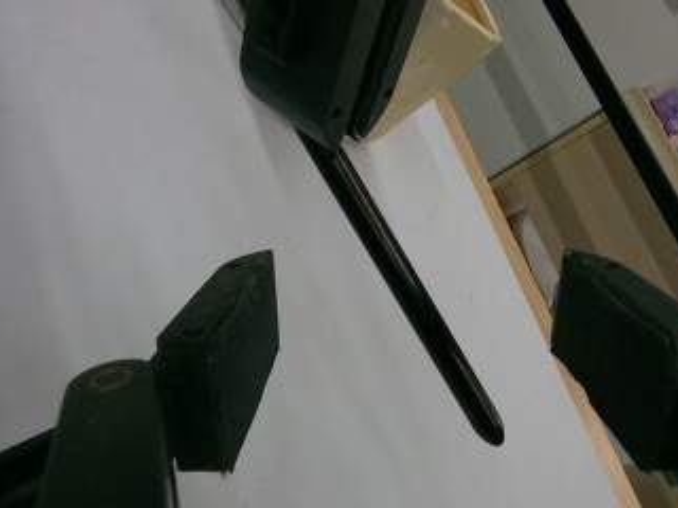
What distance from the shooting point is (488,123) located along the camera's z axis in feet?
4.759

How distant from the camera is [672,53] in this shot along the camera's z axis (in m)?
1.088

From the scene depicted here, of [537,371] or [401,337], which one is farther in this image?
[537,371]

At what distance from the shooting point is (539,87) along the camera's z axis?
132.8cm

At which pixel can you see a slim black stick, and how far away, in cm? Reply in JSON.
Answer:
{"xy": [407, 280], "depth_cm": 10.5}

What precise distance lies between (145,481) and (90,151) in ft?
0.531

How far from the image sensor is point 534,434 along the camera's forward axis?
0.999 ft

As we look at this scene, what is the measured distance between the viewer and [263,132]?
253 millimetres

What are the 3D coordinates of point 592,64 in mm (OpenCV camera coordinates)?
(550, -413, 951)

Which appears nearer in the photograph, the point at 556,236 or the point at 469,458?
the point at 469,458

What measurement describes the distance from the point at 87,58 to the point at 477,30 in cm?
18.0

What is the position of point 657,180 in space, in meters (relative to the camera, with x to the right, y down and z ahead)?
(0.665, -0.153, 0.901)

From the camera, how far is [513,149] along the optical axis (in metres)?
1.401

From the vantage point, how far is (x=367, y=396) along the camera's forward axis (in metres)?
0.219

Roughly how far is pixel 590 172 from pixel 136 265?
1.397 m

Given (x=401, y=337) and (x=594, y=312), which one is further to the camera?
(x=401, y=337)

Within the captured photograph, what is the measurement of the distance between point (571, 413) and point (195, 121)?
13.52 inches

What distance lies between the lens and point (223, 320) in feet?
0.242
